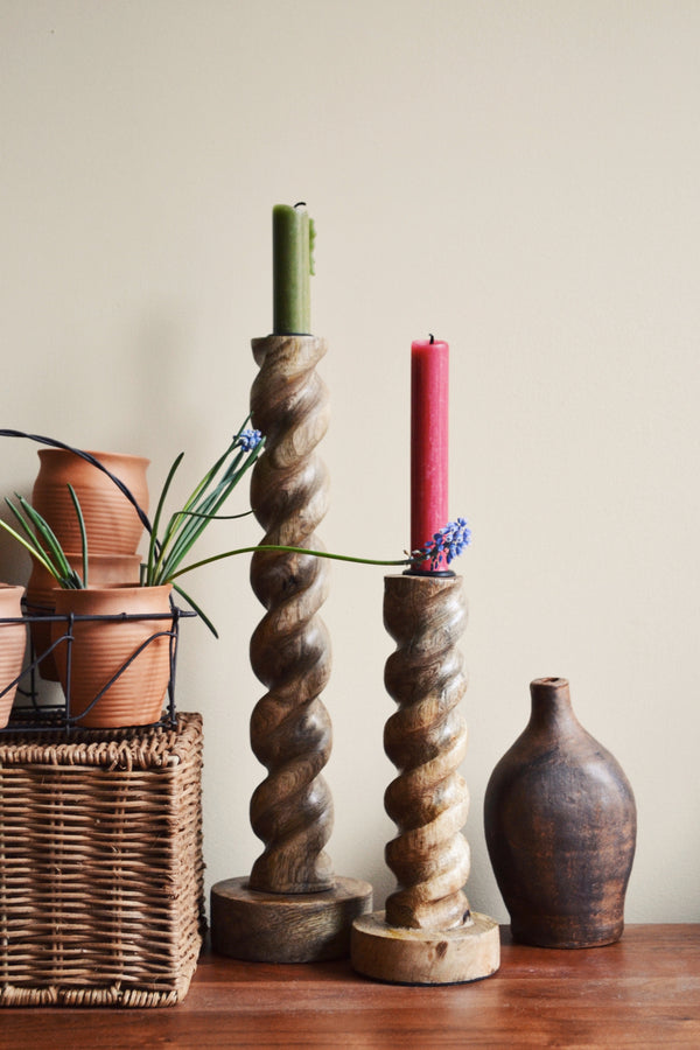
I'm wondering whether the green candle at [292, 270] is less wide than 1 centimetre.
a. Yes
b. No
b. No
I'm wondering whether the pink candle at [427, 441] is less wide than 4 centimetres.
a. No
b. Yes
b. Yes
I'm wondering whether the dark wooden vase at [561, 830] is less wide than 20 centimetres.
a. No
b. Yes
b. Yes
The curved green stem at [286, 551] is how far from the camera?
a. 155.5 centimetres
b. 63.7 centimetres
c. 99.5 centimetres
c. 99.5 centimetres
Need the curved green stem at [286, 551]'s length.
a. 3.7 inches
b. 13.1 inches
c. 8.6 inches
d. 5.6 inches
d. 5.6 inches
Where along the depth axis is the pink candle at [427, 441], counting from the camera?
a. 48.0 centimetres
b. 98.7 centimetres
b. 98.7 centimetres
